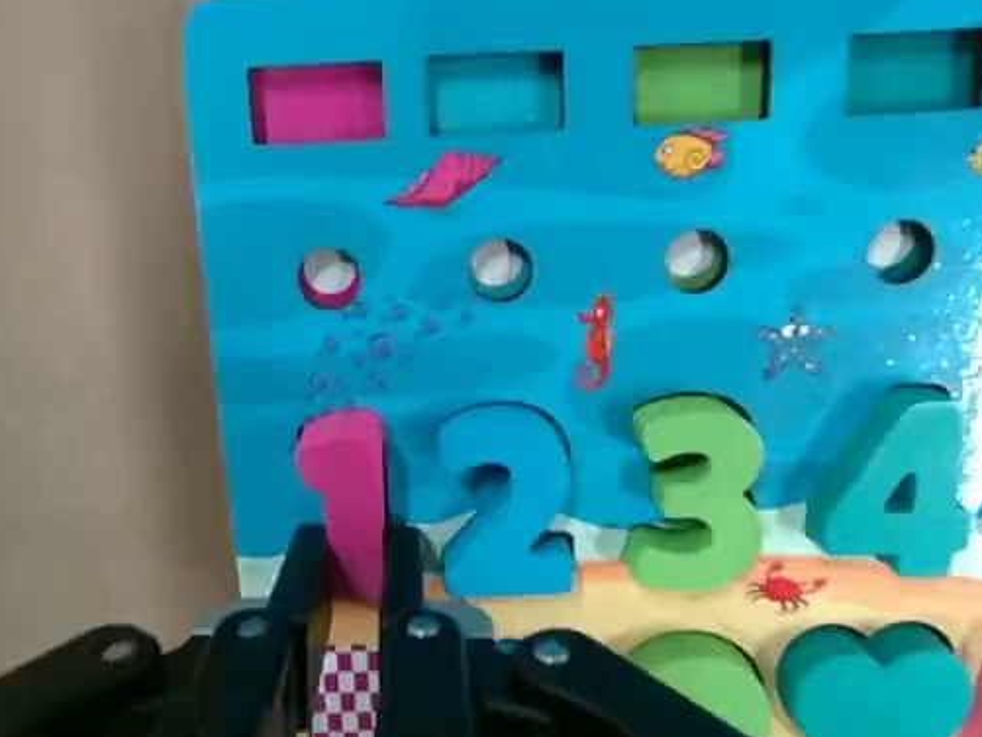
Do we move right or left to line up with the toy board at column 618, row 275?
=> right
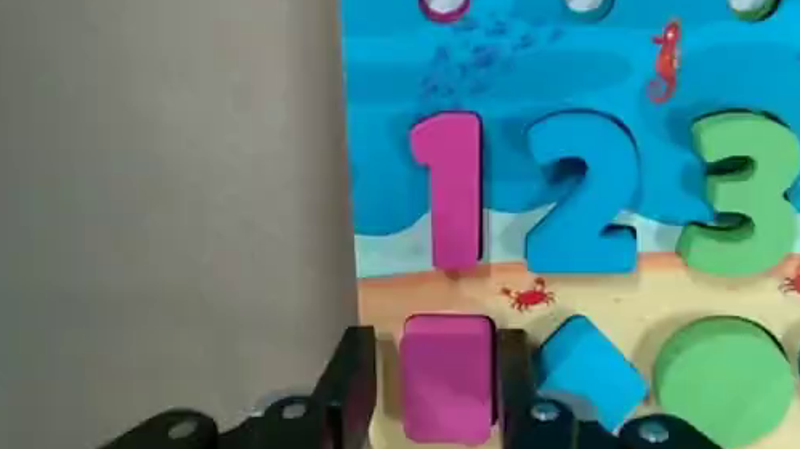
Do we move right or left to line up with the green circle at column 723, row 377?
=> right
